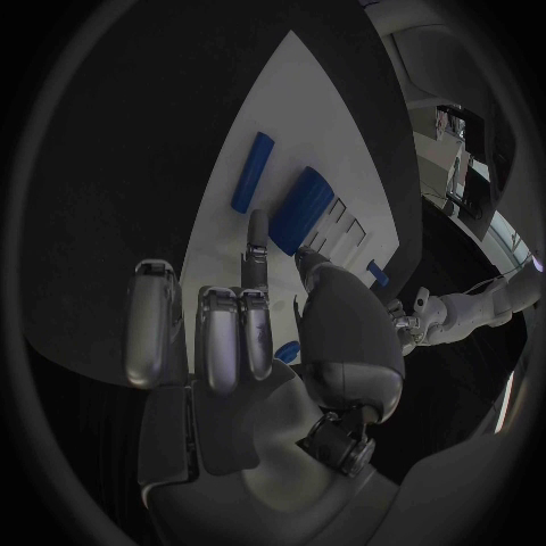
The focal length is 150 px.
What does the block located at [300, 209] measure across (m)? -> About 0.031 m.
